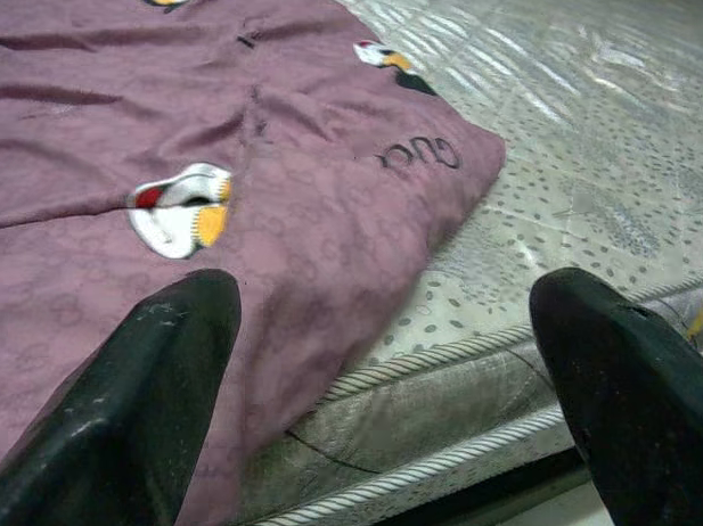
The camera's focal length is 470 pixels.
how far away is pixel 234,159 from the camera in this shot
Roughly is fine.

34 centimetres

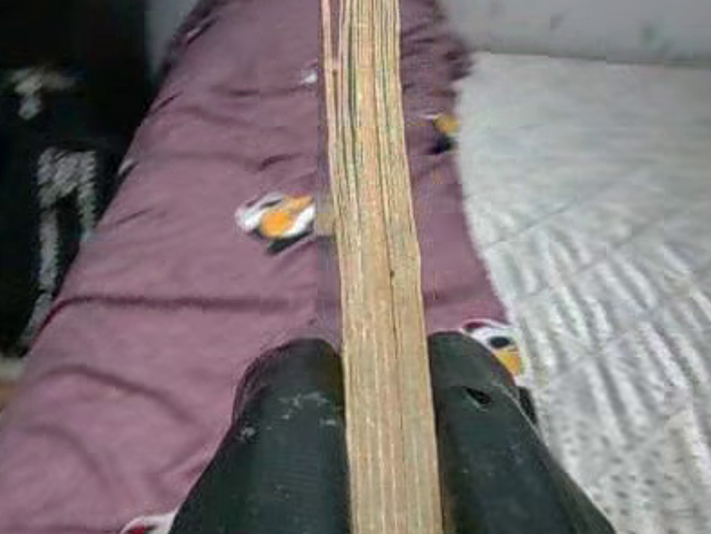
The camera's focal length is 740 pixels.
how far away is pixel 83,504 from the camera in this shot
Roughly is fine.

49 centimetres

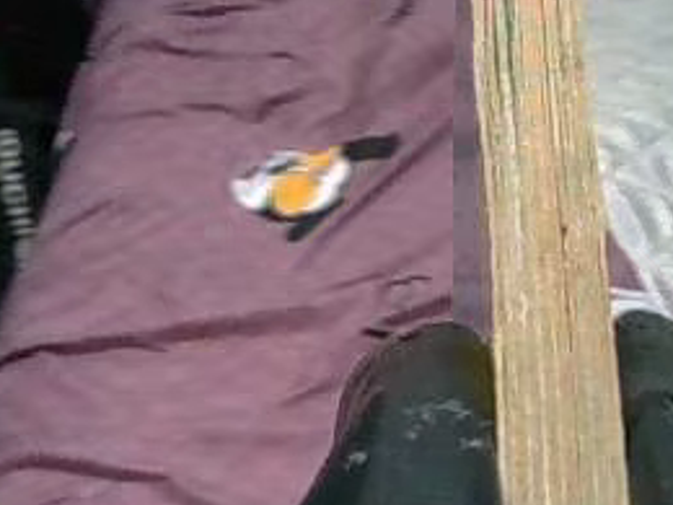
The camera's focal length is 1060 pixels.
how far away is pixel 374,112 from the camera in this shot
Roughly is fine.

90 centimetres

